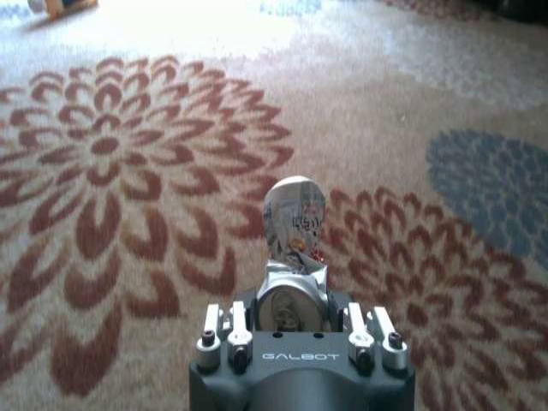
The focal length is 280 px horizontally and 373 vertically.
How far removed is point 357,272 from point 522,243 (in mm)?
215

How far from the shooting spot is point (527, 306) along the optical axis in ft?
0.934

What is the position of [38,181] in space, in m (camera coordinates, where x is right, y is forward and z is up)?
(-0.327, 0.376, 0.027)

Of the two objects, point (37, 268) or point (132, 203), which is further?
point (132, 203)

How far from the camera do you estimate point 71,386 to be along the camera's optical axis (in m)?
0.227

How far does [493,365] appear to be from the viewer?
24.8cm

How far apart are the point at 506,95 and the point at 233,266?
2.123 feet

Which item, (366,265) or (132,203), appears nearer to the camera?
(366,265)

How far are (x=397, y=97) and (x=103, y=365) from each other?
0.579 m

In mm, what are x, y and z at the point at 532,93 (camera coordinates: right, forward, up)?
(547, 595, 185)

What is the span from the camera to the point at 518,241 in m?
0.339

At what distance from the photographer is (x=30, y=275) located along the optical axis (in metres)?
0.289

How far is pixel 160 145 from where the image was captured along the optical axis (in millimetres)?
435

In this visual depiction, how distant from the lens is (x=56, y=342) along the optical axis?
0.249 meters

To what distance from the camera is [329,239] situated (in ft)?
1.089

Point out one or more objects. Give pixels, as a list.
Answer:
- crumpled silvery wad (294, 219)

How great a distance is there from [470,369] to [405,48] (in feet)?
2.210

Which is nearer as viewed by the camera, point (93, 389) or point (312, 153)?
point (93, 389)
